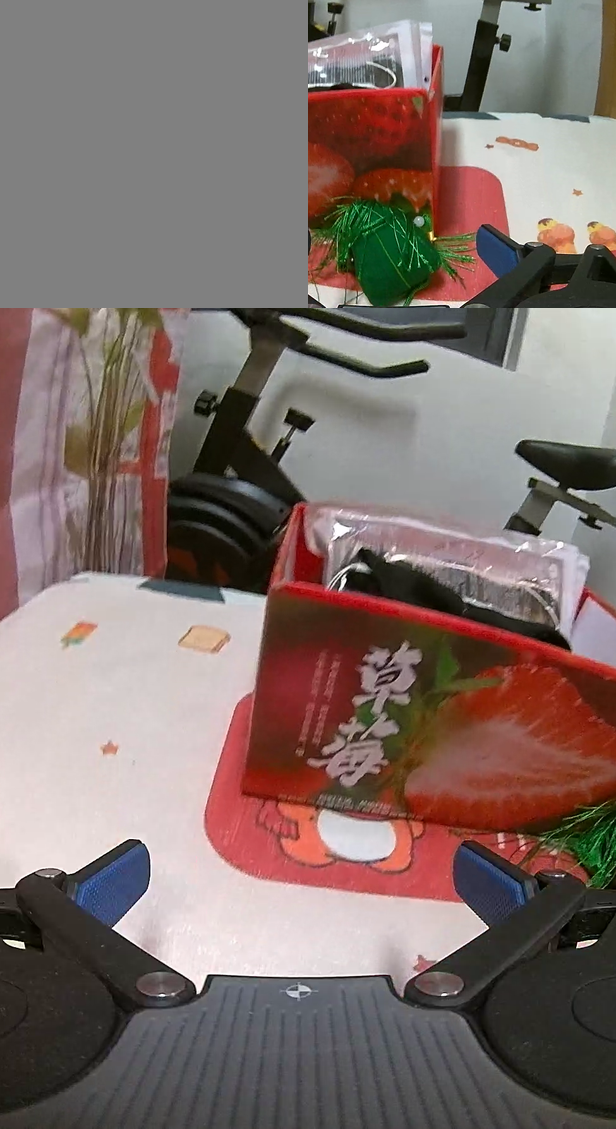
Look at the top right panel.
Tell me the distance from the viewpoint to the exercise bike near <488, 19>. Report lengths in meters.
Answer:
~0.763 m
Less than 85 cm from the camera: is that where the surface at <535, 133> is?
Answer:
yep
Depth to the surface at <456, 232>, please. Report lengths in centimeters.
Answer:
~24.5 cm
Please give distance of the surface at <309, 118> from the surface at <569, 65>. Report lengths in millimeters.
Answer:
~785 mm
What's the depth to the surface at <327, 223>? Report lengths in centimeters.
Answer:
~22.5 cm
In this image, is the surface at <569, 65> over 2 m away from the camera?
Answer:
nope
